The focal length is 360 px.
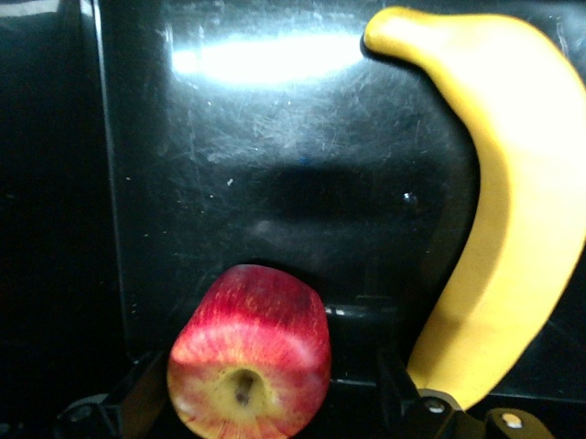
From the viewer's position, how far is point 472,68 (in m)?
0.131

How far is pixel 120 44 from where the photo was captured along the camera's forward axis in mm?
161

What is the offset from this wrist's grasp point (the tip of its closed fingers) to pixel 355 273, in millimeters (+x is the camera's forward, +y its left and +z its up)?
(21, -42, 36)

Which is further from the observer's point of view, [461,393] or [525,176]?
[461,393]

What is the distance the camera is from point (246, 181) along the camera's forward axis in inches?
6.90

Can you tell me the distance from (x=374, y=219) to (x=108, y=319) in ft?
0.492

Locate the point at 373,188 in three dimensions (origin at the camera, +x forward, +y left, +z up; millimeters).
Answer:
(173, -38, 17)

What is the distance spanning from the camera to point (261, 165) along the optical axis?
0.566 ft

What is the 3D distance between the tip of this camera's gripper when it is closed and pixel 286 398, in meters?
0.034

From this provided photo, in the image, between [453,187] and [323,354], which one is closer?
[323,354]

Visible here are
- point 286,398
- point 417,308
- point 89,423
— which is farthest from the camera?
point 417,308

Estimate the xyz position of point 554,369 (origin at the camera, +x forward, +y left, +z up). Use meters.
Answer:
(0.196, -0.144, -0.082)

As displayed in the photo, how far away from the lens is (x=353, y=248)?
7.17 inches

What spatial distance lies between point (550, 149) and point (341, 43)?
0.308 ft

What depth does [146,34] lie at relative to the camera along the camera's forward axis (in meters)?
0.159

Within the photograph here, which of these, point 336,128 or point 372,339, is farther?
point 372,339

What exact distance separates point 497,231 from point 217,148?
13.0 cm

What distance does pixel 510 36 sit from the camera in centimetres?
12.6

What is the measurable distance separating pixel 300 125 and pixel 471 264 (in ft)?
0.332

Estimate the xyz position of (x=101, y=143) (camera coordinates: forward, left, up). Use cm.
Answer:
(17.1, 9.4, 3.9)

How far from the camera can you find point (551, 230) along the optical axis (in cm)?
13.6

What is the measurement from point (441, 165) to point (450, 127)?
18mm

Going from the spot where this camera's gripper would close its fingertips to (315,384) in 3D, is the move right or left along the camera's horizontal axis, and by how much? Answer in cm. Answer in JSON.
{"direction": "right", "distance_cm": 1.8}

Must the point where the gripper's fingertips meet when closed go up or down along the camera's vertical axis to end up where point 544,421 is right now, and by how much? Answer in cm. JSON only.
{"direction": "down", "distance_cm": 4.5}

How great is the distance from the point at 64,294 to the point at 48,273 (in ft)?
0.047

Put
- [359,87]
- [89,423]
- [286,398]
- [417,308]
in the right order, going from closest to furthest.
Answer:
[89,423] → [286,398] → [359,87] → [417,308]

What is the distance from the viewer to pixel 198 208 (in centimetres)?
18.0
